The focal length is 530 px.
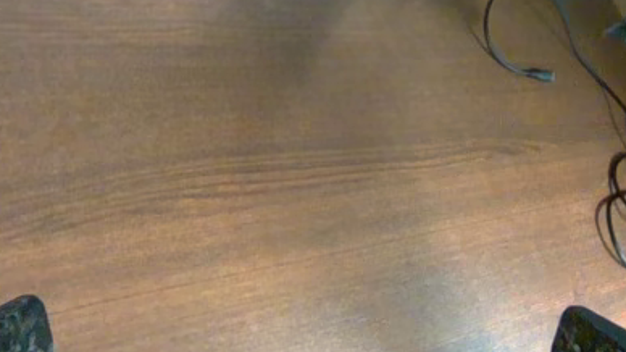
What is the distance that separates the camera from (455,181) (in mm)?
608

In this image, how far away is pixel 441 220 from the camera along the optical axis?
0.578 m

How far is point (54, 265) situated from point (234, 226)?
0.149 meters

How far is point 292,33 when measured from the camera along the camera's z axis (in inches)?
23.14

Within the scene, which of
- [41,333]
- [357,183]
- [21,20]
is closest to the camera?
[41,333]

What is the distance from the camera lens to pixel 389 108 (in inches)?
23.91

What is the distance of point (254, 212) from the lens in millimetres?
489

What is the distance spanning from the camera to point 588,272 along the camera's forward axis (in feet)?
2.122

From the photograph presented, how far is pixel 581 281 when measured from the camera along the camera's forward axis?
0.635 metres

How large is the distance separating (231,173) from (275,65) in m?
0.140

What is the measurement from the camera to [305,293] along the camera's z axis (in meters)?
0.481

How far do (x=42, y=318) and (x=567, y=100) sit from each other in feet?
2.624

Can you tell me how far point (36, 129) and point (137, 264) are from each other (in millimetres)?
141

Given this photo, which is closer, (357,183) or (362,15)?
(357,183)

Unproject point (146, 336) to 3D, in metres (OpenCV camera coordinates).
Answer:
(-0.130, 0.124, 0.413)

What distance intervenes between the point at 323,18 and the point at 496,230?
319 millimetres

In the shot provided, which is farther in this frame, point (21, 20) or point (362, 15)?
point (362, 15)

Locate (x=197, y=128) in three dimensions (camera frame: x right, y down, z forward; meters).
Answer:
(-0.109, -0.046, 0.495)

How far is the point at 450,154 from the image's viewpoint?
621mm

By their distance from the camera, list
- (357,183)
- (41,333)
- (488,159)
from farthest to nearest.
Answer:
(488,159) > (357,183) > (41,333)

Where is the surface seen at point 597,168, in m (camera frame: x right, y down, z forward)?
(0.400, -0.011, 0.732)

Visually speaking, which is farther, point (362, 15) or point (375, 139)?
point (362, 15)

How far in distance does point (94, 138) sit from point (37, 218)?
82mm
